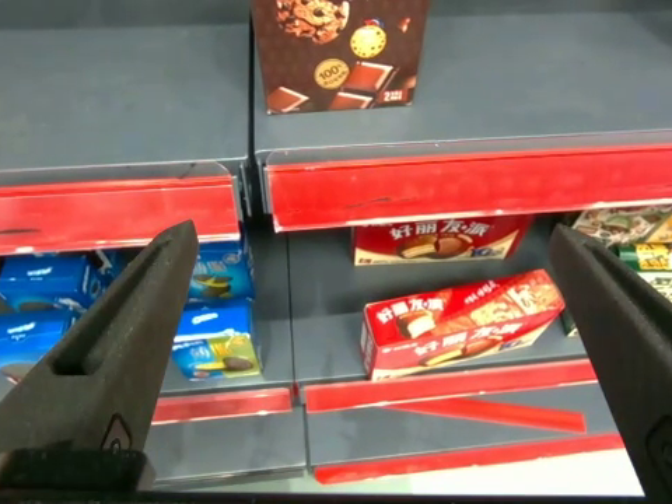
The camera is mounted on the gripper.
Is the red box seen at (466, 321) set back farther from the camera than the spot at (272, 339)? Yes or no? No
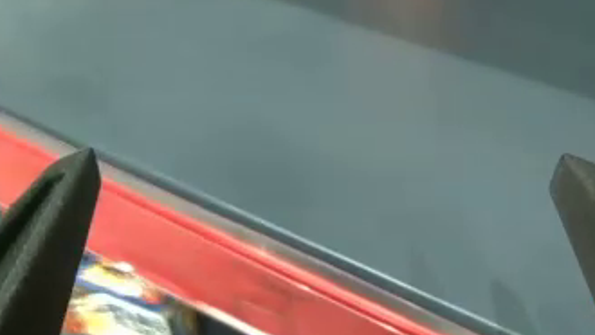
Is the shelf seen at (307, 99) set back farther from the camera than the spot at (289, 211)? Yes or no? Yes
